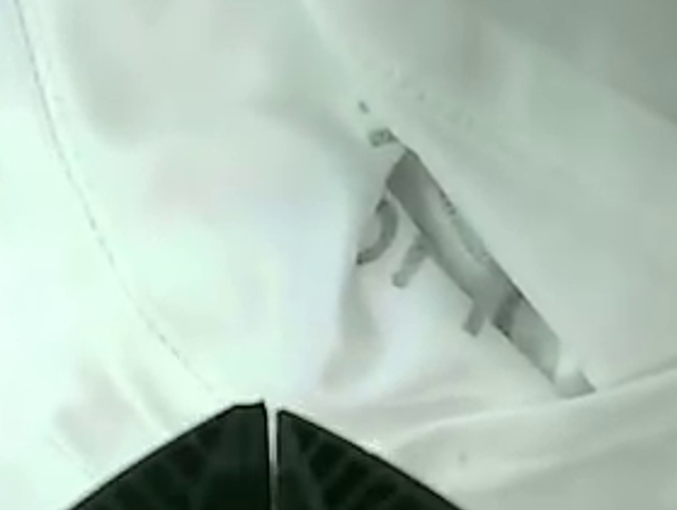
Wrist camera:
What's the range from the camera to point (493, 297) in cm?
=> approximately 18.0 cm
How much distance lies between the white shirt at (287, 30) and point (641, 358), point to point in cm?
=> approximately 7.8 cm
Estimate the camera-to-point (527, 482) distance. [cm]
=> approximately 18.8 cm
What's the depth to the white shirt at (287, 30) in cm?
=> approximately 18.0 cm
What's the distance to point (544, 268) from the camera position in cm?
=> approximately 17.4 cm
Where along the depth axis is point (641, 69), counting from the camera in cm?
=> approximately 17.0 cm
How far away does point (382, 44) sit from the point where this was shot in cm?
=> approximately 17.3 cm
